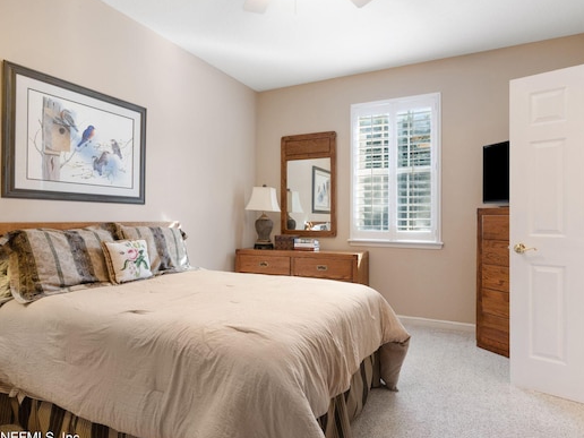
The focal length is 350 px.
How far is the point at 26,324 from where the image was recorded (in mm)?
1795

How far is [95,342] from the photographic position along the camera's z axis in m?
1.55

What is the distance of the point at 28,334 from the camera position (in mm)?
1774

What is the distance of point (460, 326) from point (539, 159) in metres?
1.94

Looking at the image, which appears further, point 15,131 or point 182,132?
point 182,132

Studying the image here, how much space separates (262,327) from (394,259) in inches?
105

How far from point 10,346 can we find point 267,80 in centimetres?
348

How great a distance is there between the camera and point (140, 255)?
8.13 feet

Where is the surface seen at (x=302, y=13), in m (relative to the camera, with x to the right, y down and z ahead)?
(0.09, -1.64, 2.79)

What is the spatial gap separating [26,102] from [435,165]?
3.38 metres

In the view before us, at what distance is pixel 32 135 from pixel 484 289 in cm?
357

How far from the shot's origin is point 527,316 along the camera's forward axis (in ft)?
7.14

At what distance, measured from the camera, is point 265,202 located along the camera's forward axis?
13.3 feet

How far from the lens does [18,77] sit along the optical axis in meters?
2.28

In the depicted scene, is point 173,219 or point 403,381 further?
point 173,219

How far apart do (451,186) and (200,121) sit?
2.64 m

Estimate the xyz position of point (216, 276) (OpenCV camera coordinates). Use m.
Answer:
(-0.53, 0.41, 2.58)

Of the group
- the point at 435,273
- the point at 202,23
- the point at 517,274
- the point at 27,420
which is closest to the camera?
the point at 27,420

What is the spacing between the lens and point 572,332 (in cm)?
201

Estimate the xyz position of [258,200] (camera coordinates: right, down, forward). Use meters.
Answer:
(-0.37, -0.21, 4.06)

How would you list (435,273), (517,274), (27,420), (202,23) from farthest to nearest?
(435,273) → (202,23) → (517,274) → (27,420)

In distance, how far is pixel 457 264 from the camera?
3429 millimetres

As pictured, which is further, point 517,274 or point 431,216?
point 431,216
